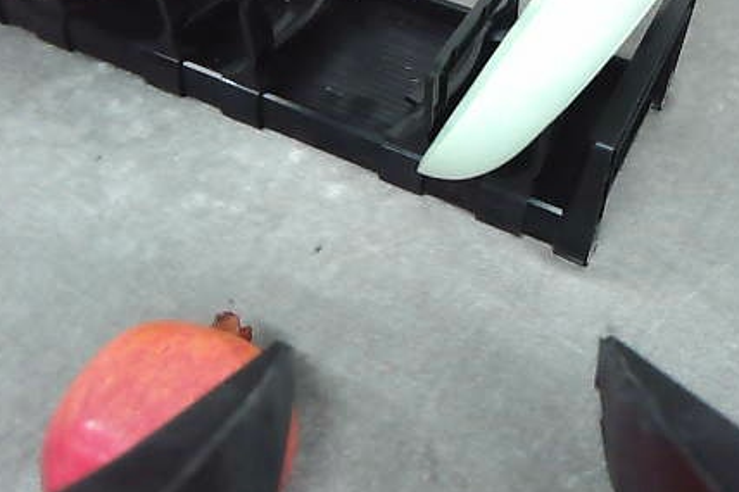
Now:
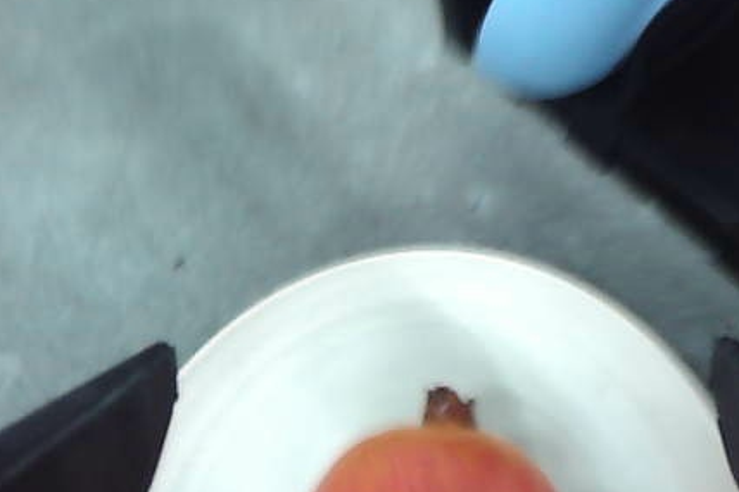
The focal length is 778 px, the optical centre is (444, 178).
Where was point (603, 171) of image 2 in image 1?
[78, 54]
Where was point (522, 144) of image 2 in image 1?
[16, 50]
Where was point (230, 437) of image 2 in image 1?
out of view
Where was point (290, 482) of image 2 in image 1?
out of view
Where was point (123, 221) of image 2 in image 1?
out of view
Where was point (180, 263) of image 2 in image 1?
out of view
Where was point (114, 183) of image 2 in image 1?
out of view
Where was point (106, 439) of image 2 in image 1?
on the gripper
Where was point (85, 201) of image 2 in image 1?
out of view
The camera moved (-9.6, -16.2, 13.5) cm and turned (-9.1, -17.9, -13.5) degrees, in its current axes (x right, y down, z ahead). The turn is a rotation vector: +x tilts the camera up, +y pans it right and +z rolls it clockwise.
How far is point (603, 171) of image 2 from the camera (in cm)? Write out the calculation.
Match in image 1: (78, 54)
Lens distortion: small
With the camera's turn undone = (78, 54) rotated by (9.1, 17.9, 13.5) degrees = (384, -113)
Parallax in y = -113 - 171 = -284 px
Pixels from centre = -113 - 178 = -291 px
Depth = (focal length * move down - pixels from centre * move ahead) / parallax = (778 * (-16.2) - (-291) * 13.5) / (-284) = (-12603.6 - (-3928.5)) / (-284) = -8675.1 / (-284) = 30.5 cm
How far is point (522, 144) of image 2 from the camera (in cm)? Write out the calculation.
Match in image 1: (16, 50)
Lens distortion: small
With the camera's turn undone = (16, 50) rotated by (9.1, 17.9, 13.5) degrees = (332, -125)
Parallax in y = -125 - 144 = -269 px
Pixels from centre = -125 - 178 = -303 px
Depth = (focal length * move down - pixels from centre * move ahead) / parallax = (778 * (-16.2) - (-303) * 13.5) / (-269) = (-12603.6 - (-4090.5)) / (-269) = -8513.1 / (-269) = 31.6 cm
